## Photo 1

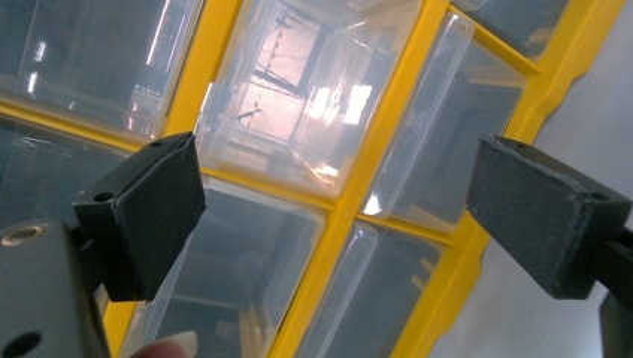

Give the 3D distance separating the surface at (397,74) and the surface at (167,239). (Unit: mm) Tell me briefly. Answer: Close to 136 mm.
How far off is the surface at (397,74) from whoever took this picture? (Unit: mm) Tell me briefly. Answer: The surface at (397,74) sits about 167 mm away.
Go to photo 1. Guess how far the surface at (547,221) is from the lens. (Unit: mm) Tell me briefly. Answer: I'd estimate 71 mm.
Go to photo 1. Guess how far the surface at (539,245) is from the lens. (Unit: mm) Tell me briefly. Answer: Looks like 74 mm.
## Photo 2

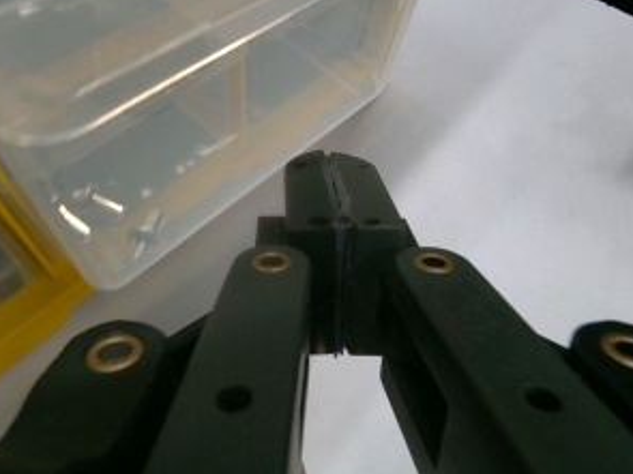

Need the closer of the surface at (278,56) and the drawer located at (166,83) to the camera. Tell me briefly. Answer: The drawer located at (166,83), by the look of it.
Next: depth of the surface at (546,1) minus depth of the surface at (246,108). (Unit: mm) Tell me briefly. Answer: The surface at (546,1) is farther by 184 mm.
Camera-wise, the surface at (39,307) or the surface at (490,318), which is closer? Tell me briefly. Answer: That would be the surface at (490,318).
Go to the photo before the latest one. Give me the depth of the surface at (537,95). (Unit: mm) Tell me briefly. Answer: 199 mm from the camera.
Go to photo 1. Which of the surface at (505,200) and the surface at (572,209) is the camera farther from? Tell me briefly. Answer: The surface at (505,200).
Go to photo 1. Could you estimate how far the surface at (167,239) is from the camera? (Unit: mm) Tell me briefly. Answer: Roughly 82 mm from the viewpoint.
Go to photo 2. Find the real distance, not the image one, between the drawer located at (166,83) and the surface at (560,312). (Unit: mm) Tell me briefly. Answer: Around 236 mm, point to point.
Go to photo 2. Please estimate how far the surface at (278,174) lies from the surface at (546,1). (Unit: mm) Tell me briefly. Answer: 328 mm
